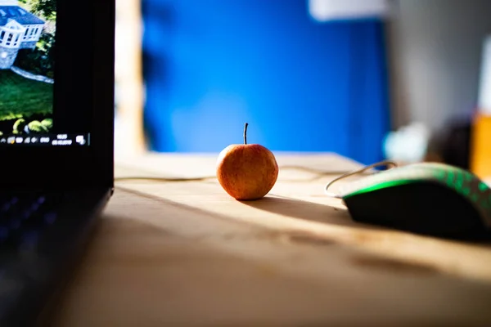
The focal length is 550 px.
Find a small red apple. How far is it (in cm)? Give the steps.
Pixel: (246, 170)
Opposite edges: (223, 149), (269, 190)
Size in the image = √((269 − 223)² + (190 − 149)²) = 62 px
Real size ≈ 4.1 cm
Depth = focal length × real size / size in the image = 550 × 4.1 / 62 = 36.4 cm
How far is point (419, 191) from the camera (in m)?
0.286
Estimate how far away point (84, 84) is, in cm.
33.7
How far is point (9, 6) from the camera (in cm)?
33.2
